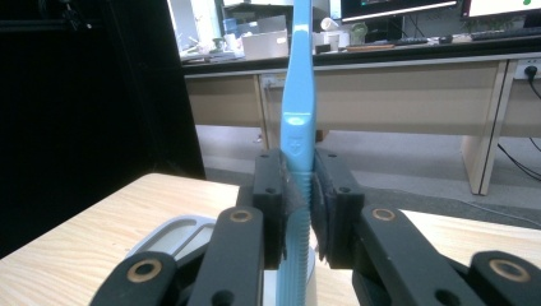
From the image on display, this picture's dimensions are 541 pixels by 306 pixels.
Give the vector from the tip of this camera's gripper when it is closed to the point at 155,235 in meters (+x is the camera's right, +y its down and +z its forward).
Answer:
(-0.113, 0.068, 0.139)

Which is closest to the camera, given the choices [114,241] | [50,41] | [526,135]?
[114,241]

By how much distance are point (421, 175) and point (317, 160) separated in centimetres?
189.0

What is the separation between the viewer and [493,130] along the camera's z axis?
1.31m

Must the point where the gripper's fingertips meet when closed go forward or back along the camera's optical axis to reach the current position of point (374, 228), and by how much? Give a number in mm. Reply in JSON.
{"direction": "back", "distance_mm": 47}

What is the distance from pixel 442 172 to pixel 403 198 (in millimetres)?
396

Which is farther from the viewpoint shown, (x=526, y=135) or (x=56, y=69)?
(x=526, y=135)

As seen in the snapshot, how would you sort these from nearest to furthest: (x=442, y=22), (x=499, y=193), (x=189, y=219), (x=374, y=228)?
(x=374, y=228) < (x=189, y=219) < (x=499, y=193) < (x=442, y=22)

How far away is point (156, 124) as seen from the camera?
130.8 cm

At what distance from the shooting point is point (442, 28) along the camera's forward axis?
1945 millimetres

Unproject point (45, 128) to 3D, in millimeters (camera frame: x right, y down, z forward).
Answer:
(-855, -94, 1046)

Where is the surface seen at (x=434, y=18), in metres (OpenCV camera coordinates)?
(1.156, -0.946, 1.935)

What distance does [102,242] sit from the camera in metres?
0.43

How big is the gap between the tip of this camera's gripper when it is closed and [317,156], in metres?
0.01

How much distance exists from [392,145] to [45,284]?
2.21 metres

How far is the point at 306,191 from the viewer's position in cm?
9.8

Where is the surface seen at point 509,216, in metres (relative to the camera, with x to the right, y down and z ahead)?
(1.151, 0.304, 1.322)

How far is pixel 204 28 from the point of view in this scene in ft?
10.53

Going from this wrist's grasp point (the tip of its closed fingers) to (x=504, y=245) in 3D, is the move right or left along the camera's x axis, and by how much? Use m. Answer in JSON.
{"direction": "right", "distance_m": 0.272}

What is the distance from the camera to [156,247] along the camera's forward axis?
0.811 feet

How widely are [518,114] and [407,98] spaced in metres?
0.47

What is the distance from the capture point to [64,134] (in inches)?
43.49

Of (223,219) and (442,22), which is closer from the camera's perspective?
(223,219)

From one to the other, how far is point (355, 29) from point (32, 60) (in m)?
1.74

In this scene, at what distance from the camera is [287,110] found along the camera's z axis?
0.314 feet

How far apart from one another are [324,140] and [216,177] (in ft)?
3.28

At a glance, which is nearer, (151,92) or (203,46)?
(151,92)
